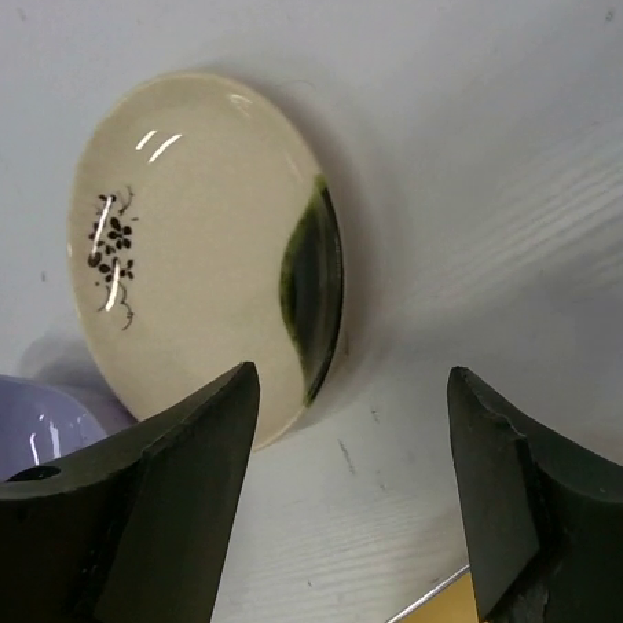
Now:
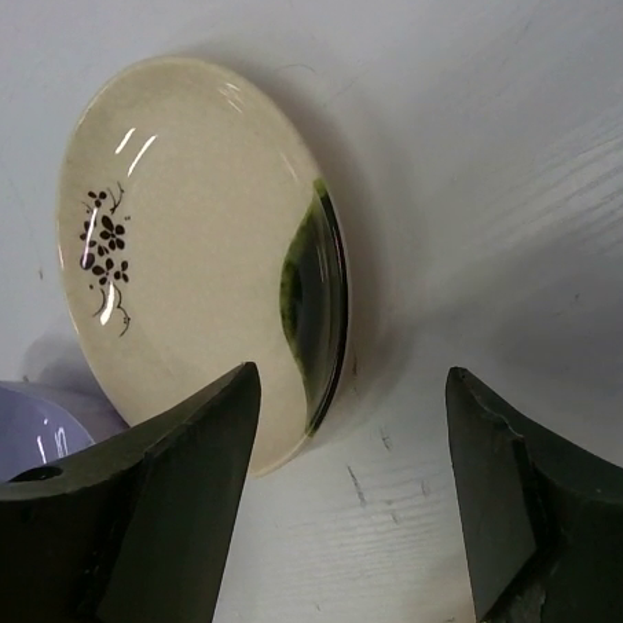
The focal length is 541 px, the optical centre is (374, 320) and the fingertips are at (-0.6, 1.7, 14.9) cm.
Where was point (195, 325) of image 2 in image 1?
[198, 316]
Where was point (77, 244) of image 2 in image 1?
[86, 243]
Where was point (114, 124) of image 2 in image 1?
[128, 132]
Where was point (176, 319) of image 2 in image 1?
[179, 312]
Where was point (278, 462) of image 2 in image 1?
[274, 436]
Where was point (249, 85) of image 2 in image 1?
[257, 96]
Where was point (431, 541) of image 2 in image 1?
[417, 506]
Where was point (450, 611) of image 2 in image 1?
[435, 572]
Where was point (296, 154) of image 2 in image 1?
[299, 155]
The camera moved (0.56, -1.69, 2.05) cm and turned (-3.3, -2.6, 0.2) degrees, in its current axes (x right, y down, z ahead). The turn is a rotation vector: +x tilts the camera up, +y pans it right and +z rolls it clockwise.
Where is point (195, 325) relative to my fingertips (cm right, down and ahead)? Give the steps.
Match in image 1: (198, 316)
Lens distortion: small
With the camera's turn undone = (198, 316) rotated by (3.3, 2.6, -0.2) degrees = (224, 286)
Disparity in y = 286 - 325 = -39 px
Pixels from centre = 286 - 320 = -34 px
Depth = (focal length × move down - pixels from centre × move ahead) / disparity = (541 × (-1.69) - (-34) × 2.05) / (-39) = (-914.29 - (-69.7)) / (-39) = -844.59 / (-39) = 21.7 cm
Right of the camera = (x - centre x) × depth / focal length = (195 - 374) × 21.7 / 541 = -7.2 cm
Down from the camera = (y - centre y) × depth / focal length = (325 - 320) × 21.7 / 541 = 0.2 cm
Offset = (right, down, depth) - fingertips = (-7.2, 0.2, 21.7) - (-0.6, 1.7, 14.9) = (-6.6, -1.5, 6.8) cm
Would closing now pinch that exact spot? no
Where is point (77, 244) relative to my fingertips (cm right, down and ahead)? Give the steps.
Match in image 1: (86, 243)
Lens distortion: small
With the camera's turn undone = (86, 243) rotated by (3.3, 2.6, -0.2) degrees = (114, 214)
Disparity in x = 114 - 77 = 37 px
Pixels from centre = 114 - 374 = -260 px
Depth = (focal length × move right - pixels from centre × move ahead) / disparity = (541 × 0.56 - (-260) × 2.05) / 37 = (302.96 - (-533)) / 37 = 835.96 / 37 = 22.6 cm
Right of the camera = (x - centre x) × depth / focal length = (77 - 374) × 22.6 / 541 = -12.4 cm
Down from the camera = (y - centre y) × depth / focal length = (244 - 320) × 22.6 / 541 = -3.2 cm
Offset = (right, down, depth) - fingertips = (-12.4, -3.2, 22.6) - (-0.6, 1.7, 14.9) = (-11.8, -4.9, 7.7) cm
Would closing now pinch that exact spot? no
